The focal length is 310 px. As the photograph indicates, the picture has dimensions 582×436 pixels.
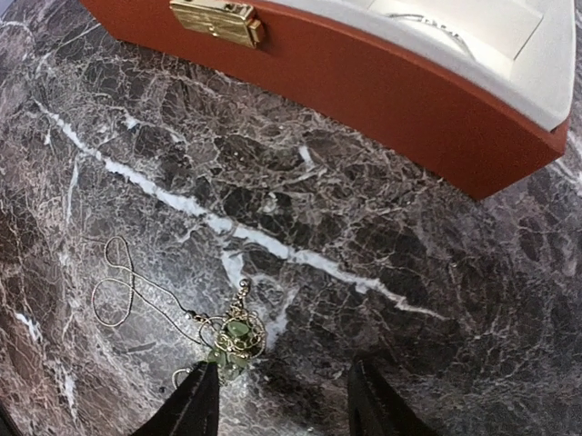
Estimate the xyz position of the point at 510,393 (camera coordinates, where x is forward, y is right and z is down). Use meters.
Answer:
(0.097, 0.101, 0.077)

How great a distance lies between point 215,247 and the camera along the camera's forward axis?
12.7cm

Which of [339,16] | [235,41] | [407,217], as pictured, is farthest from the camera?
[407,217]

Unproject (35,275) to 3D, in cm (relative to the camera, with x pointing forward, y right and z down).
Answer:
(14.1, -14.4, 3.3)

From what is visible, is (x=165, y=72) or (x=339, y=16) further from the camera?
(x=165, y=72)

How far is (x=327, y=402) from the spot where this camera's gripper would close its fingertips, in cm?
3.3

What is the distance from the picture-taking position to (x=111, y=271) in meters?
0.133

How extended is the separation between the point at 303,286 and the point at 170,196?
0.071 m

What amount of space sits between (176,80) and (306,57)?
0.084 metres

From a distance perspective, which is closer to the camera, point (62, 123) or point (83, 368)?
point (83, 368)

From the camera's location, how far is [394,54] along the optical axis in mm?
70

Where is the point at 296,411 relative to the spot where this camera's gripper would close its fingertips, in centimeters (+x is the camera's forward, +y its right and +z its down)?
(-2.8, 0.3, -0.5)

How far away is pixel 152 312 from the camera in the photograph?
0.416 ft

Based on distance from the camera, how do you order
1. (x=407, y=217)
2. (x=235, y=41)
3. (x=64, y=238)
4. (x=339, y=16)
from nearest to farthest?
(x=339, y=16), (x=235, y=41), (x=407, y=217), (x=64, y=238)

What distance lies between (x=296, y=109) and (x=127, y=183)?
88mm

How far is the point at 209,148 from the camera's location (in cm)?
13.6

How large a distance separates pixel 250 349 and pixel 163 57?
0.514 feet

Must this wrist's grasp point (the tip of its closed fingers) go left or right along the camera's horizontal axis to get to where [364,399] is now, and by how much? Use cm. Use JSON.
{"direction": "right", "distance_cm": 2.3}

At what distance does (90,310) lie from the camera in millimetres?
132

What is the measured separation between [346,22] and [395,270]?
89 mm

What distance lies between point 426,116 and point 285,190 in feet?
0.206

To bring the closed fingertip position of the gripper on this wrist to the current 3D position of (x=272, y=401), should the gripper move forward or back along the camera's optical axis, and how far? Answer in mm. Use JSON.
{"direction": "back", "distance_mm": 23}

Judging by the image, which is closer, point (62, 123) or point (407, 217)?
point (407, 217)

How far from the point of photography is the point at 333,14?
7.2 centimetres

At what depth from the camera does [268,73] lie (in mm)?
119

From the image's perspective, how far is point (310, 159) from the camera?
0.419 feet

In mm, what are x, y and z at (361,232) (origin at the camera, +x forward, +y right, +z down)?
(120, 31, 6)
